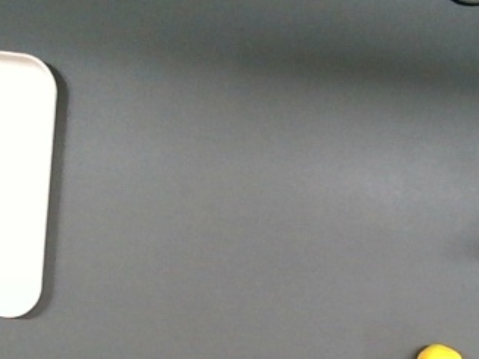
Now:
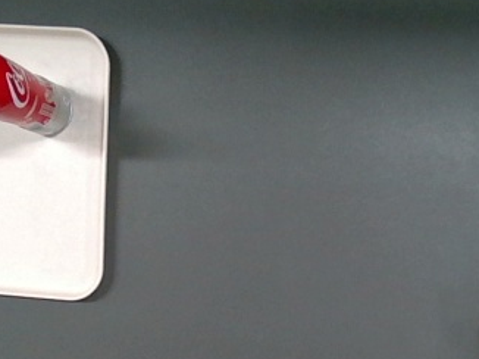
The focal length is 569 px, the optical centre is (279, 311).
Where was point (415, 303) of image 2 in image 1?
[340, 335]
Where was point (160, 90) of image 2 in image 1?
[105, 119]
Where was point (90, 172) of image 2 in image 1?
[33, 197]
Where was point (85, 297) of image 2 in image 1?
[23, 315]
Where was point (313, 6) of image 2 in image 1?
[256, 50]
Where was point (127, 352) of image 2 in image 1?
out of view
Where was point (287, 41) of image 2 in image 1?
[229, 81]
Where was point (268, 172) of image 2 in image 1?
[206, 204]
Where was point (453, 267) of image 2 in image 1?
[377, 302]
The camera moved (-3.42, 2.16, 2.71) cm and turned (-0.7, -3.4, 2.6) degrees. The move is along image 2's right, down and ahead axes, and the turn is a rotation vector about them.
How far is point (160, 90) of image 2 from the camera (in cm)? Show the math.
Same point in image 1: (105, 119)
Lens distortion: small
Without the rotation = (105, 119) rotated by (0.7, 3.4, -2.6) degrees = (132, 122)
Parallax in y = 122 - 90 = 32 px
Pixels from centre = 122 - 311 = -189 px
Depth = (focal length * move down - pixels from centre * move ahead) / parallax = (569 * 2.16 - (-189) * 2.71) / 32 = (1229.04 - (-512.19)) / 32 = 1741.23 / 32 = 54.4 cm
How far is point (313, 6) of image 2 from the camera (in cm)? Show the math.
Same point in image 1: (256, 50)
Lens distortion: small
Without the rotation = (256, 50) rotated by (0.7, 3.4, -2.6) degrees = (278, 42)
Parallax in y = 42 - 6 = 36 px
Pixels from centre = 42 - 311 = -269 px
Depth = (focal length * move down - pixels from centre * move ahead) / parallax = (569 * 2.16 - (-269) * 2.71) / 36 = (1229.04 - (-728.99)) / 36 = 1958.03 / 36 = 54.4 cm
